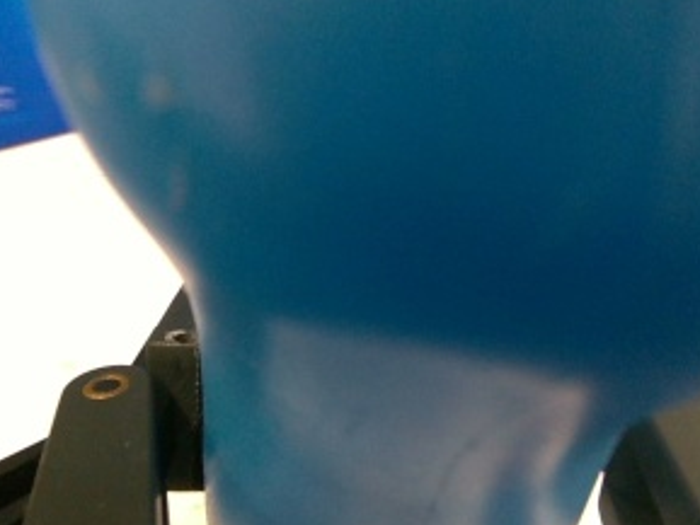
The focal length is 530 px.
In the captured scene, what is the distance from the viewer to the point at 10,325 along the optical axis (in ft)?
0.715

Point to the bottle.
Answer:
(427, 216)

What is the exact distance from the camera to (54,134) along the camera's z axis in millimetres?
338

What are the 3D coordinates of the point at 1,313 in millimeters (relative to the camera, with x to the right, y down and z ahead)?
(-156, 23, 223)

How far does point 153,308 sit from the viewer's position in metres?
0.232

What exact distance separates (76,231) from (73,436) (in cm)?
24.0

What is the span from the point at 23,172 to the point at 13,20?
88mm

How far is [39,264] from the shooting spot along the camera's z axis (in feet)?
0.814

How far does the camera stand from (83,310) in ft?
0.746

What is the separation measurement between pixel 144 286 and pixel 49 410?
0.071 metres

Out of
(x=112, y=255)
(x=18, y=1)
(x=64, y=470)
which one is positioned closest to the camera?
(x=64, y=470)

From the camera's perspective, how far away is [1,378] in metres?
0.198

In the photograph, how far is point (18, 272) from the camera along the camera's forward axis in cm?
24.3

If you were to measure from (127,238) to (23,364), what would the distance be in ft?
0.279

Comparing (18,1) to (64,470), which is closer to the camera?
(64,470)

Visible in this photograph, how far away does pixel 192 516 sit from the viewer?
0.167 meters

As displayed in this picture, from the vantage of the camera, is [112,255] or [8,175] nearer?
[112,255]

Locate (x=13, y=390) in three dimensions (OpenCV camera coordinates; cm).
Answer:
(-13.1, 5.0, 19.5)
